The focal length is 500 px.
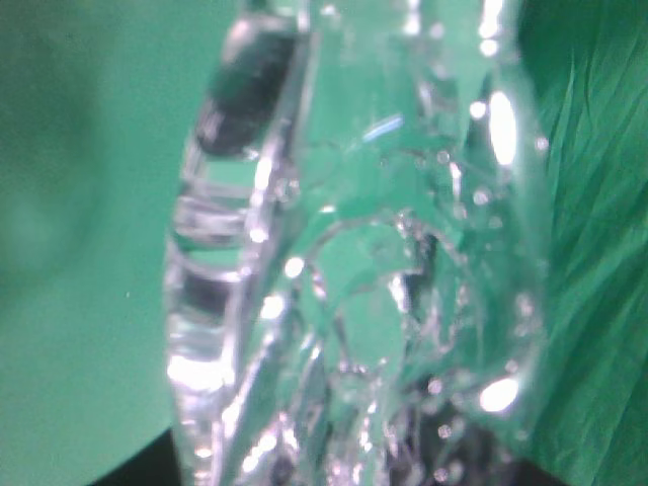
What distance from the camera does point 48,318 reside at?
191 millimetres

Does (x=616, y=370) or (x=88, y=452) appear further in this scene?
(x=616, y=370)

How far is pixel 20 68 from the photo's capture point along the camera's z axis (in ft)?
0.52

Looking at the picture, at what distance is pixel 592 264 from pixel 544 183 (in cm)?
7.0

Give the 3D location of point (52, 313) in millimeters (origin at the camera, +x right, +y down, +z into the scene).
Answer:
(-105, 34, 191)

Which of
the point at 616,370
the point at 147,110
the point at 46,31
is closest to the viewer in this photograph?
the point at 46,31

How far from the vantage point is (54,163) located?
176 mm

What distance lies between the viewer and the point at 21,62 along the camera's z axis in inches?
6.24

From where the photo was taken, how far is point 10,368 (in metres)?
0.18

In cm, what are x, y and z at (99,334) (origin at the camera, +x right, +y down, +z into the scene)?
(-9.6, 4.6, 21.2)

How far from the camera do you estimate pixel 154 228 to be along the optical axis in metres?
0.22

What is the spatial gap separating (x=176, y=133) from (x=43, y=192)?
6.0 cm

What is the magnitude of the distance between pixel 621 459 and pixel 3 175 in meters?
0.40

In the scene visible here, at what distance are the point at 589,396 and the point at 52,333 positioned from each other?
350 millimetres

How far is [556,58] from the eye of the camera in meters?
0.40

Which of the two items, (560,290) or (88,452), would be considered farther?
(560,290)

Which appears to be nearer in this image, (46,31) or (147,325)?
(46,31)

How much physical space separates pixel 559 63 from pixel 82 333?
15.09 inches

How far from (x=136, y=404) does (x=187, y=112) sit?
0.14 m

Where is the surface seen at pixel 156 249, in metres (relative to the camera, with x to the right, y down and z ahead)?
(-0.076, 0.011, 0.224)

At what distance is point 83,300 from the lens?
201 mm

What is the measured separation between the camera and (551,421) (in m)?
0.37

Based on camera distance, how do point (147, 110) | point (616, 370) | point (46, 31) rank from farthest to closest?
point (616, 370) → point (147, 110) → point (46, 31)
